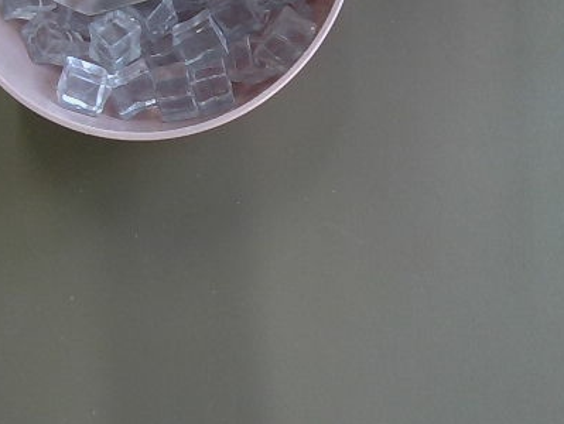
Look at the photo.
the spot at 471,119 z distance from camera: 37.8 cm.
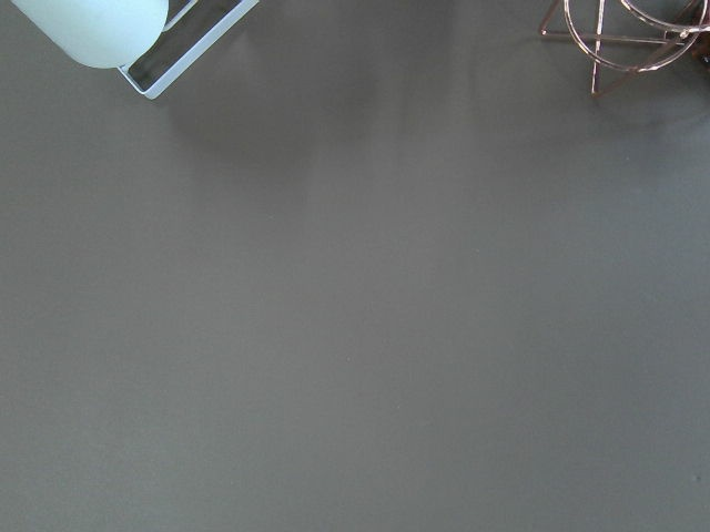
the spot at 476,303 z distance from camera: 39.0 cm.
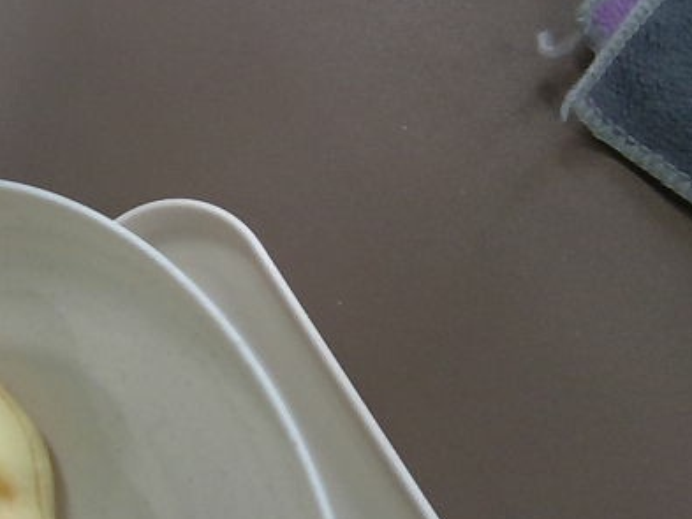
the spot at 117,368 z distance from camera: 19.2 cm.
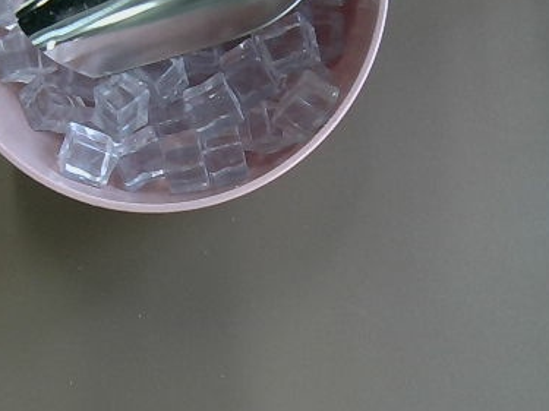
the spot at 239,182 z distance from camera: 33.1 cm.
